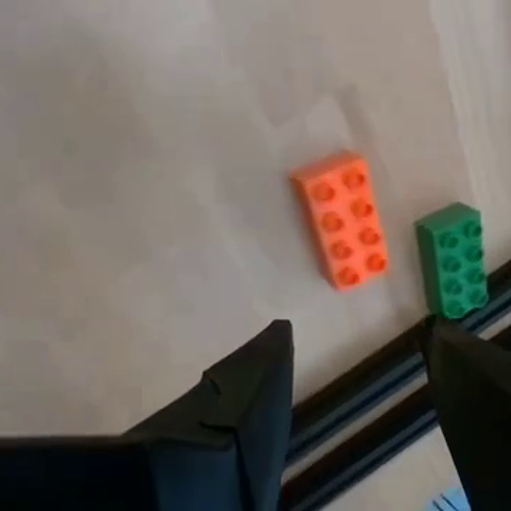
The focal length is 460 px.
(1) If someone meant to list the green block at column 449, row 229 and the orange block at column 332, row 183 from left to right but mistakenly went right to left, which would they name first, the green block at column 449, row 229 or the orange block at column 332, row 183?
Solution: The green block
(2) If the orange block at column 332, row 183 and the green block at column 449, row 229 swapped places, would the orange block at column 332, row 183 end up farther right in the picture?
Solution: Yes
